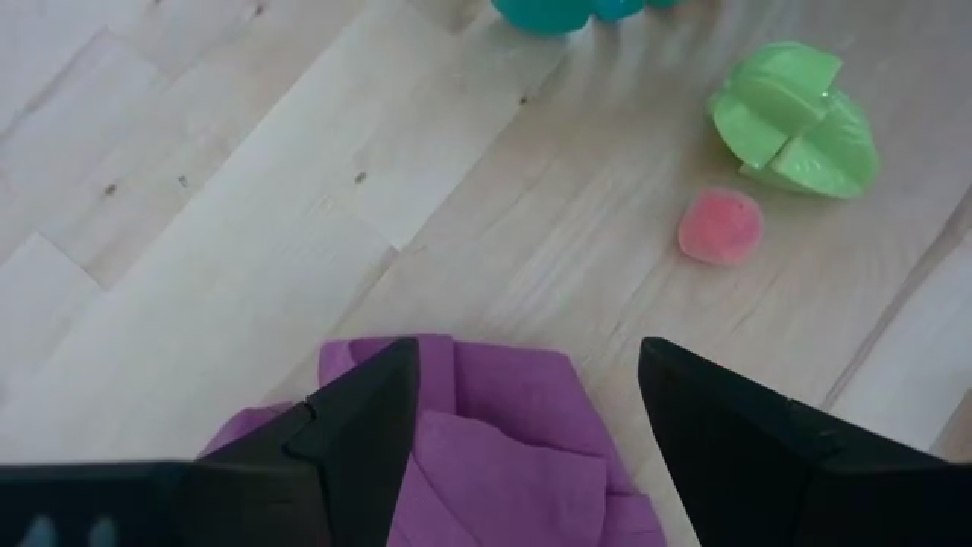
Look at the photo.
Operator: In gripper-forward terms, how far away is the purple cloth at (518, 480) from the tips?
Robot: 3.9 cm
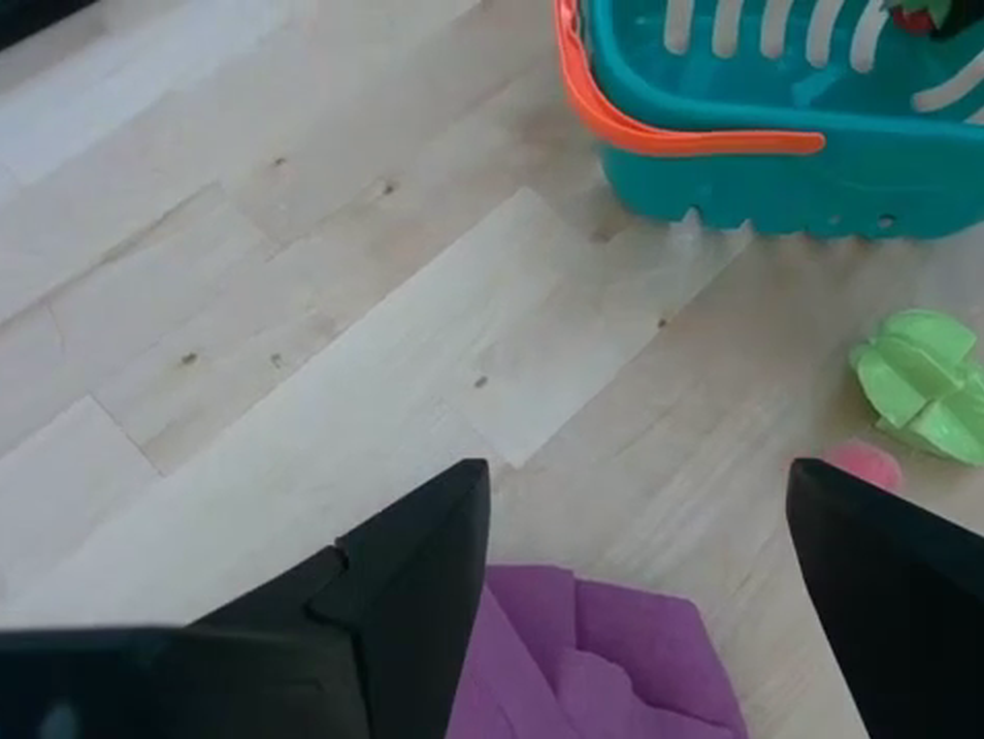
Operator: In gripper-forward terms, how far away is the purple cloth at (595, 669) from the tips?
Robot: 5.7 cm
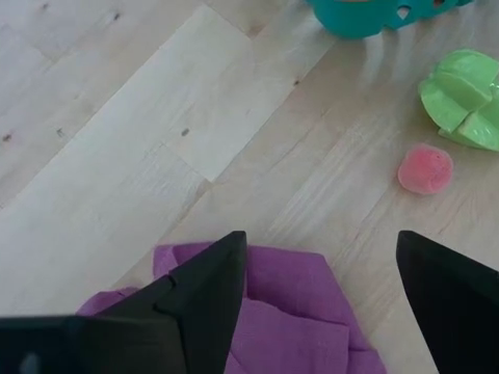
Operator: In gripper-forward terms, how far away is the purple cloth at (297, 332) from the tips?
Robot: 5.0 cm
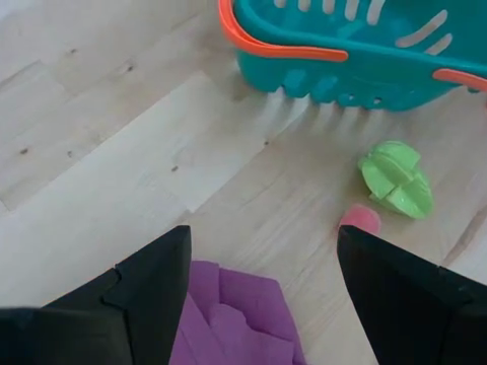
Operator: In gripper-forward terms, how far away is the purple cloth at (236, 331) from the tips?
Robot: 5.7 cm
